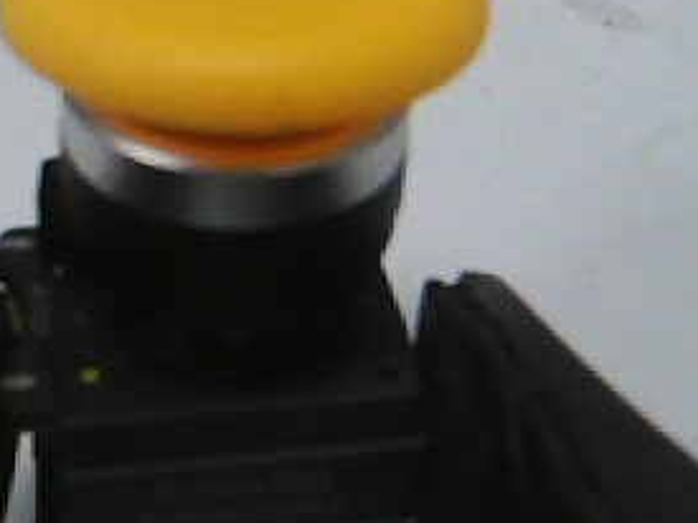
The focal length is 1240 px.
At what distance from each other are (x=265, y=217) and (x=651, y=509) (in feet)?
0.11

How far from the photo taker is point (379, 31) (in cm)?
9.2

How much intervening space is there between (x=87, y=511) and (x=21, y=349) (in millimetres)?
15

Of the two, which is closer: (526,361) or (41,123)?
(526,361)

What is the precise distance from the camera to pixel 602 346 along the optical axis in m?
0.16

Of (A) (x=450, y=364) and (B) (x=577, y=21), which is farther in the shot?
(B) (x=577, y=21)

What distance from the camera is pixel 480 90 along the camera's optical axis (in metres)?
0.19

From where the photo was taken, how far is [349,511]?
0.12m

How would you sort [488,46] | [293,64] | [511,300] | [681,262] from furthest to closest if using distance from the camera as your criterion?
[488,46]
[681,262]
[511,300]
[293,64]

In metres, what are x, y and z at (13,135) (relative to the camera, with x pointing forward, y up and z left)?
(0.178, 0.018, 0.049)

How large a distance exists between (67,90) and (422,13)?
2.8 cm

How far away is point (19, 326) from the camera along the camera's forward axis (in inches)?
4.38

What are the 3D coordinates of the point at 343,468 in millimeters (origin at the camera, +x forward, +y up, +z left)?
(113, -18, 1)

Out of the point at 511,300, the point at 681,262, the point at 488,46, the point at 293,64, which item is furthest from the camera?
the point at 488,46

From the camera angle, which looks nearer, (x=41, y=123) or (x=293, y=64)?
(x=293, y=64)

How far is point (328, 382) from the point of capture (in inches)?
4.35

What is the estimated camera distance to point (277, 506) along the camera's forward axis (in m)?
0.11

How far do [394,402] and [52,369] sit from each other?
0.03m

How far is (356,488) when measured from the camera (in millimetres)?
115

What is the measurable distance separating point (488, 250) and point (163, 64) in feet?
0.30

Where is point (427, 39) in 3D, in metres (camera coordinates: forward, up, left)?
(0.094, 0.017, -0.006)

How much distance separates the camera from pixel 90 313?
111 mm
